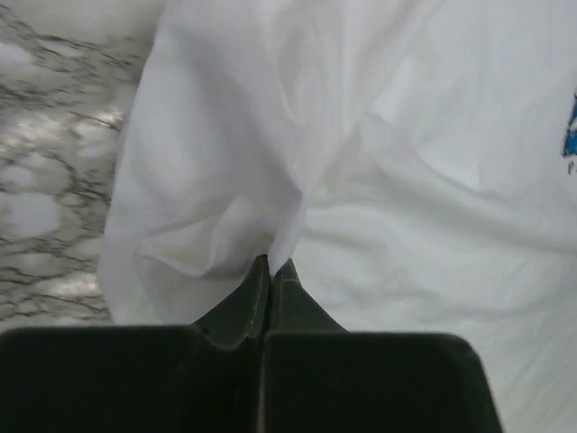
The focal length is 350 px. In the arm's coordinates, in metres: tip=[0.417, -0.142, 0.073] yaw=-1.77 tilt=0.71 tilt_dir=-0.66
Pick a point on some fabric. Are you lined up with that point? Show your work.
Fabric: pixel (381, 143)
Spot straight below the gripper: (265, 254)
Error right in the picture ≈ 0.076 m
Error up in the picture ≈ 0.048 m
Picture right, in the arm's axes = (cos(yaw), sin(yaw)) = (cos(-1.77), sin(-1.77)) = (-0.198, -0.980)
Picture up, in the arm's axes = (-sin(yaw), cos(yaw)) = (0.980, -0.198)
Move = error right · picture right + error up · picture up = 0.076 · (-0.198, -0.980) + 0.048 · (0.980, -0.198) = (0.032, -0.084) m
Goal = tip + move = (0.417, -0.142) + (0.032, -0.084) = (0.449, -0.226) m
Distance to move = √(0.032² + (-0.084)²) = 0.090 m
Lined up (within 0.02 m)? 0.090 ≥ 0.02, so no
